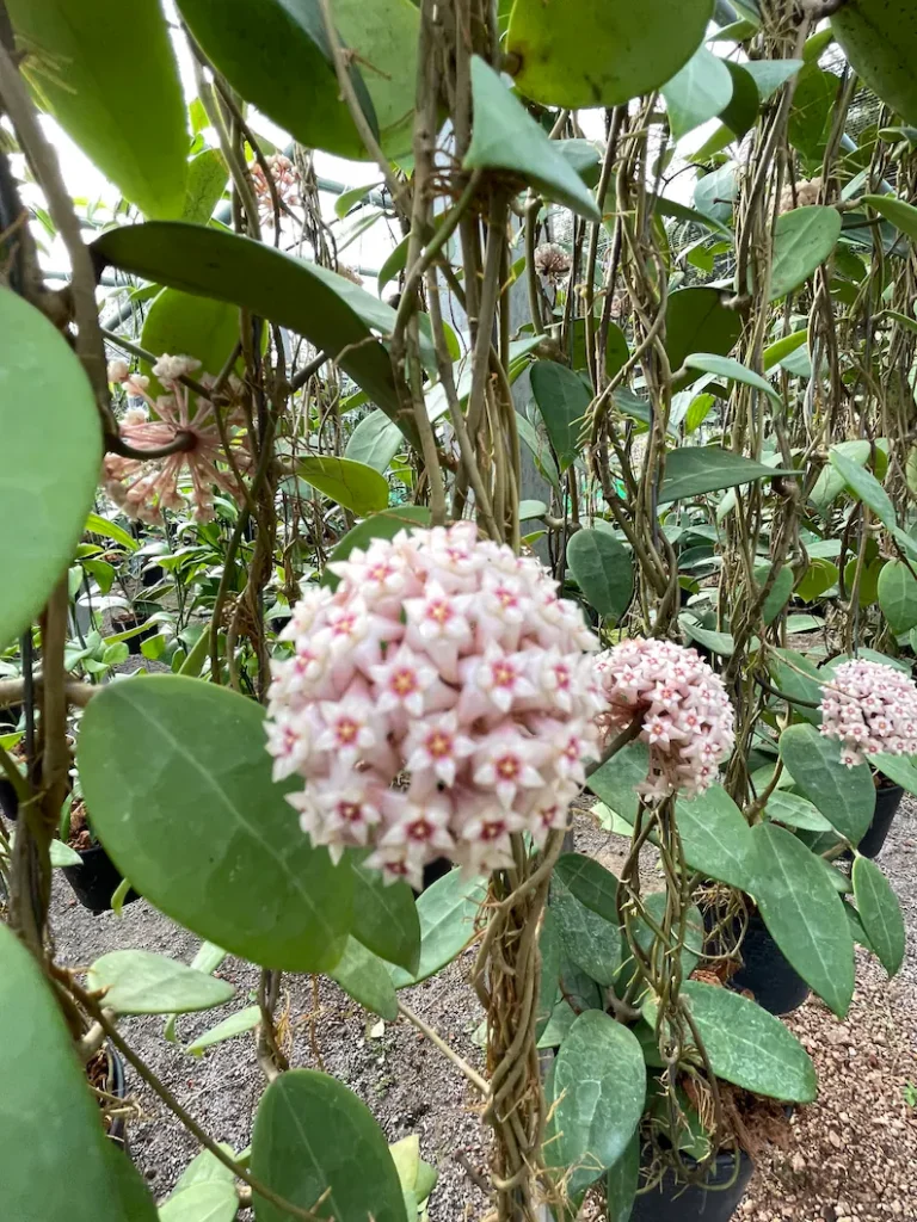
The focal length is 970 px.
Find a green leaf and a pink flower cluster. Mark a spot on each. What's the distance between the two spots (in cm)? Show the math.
Green leaf: at (260, 291), depth ~ 27.0 cm
Pink flower cluster: at (434, 703), depth ~ 20.9 cm
Gap across the image ~ 12.0 cm
Depth gap = 27.0 - 20.9 = 6.1 cm
Distance = sqrt(gap across the image**2 + depth gap**2) = sqrt(12.0**2 + 6.1**2) = 13.5 cm
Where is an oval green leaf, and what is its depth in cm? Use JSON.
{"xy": [209, 821], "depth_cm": 24.1}
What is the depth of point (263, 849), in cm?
24.1
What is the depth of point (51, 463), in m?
0.21
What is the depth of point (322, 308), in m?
0.27
